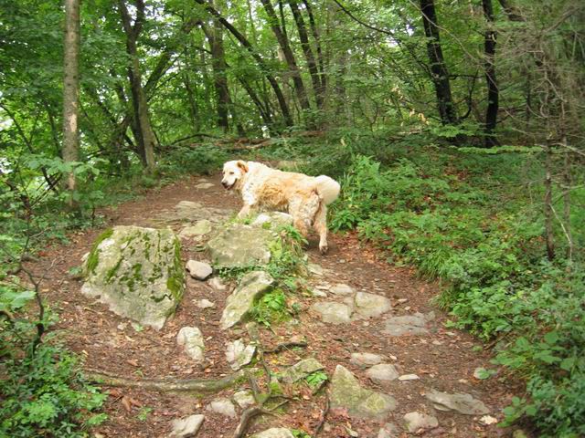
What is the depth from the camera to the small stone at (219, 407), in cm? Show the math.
Edges: (207, 405), (237, 414)
Real size across the view ≈ 28.3 cm
Size in the image = sqrt((237 - 207)^2 + (414 - 405)^2) = 31 px
Focal length ≈ 420 px
Distance = focal length * real size / size in the image = 420 * 28.3 / 31 = 383.4 cm
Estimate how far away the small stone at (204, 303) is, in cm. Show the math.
Edges: (196, 305), (213, 302)
Real size across the view ≈ 22.8 cm
Size in the image = sqrt((213 - 196)^2 + (305 - 302)^2) = 17 px
Distance = focal length * real size / size in the image = 420 * 22.8 / 17 = 563.3 cm
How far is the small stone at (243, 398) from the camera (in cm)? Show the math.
Edges: (234, 403), (252, 393)
Real size across the view ≈ 18.2 cm
Size in the image = sqrt((252 - 234)^2 + (403 - 393)^2) = 21 px
Distance = focal length * real size / size in the image = 420 * 18.2 / 21 = 364.0 cm
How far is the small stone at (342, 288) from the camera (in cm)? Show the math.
Edges: (329, 289), (353, 290)
Real size across the view ≈ 35.7 cm
Size in the image = sqrt((353 - 329)^2 + (290 - 289)^2) = 24 px
Distance = focal length * real size / size in the image = 420 * 35.7 / 24 = 624.8 cm
